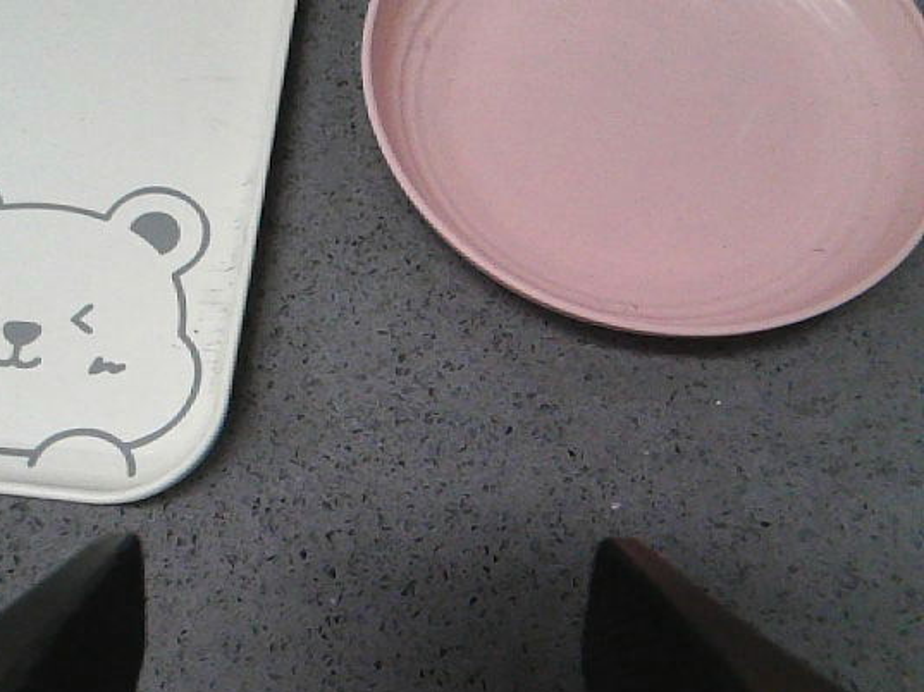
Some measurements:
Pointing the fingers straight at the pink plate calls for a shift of 4.2 inches right and 1.4 inches up.
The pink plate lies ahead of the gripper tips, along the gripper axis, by 8.2 inches.
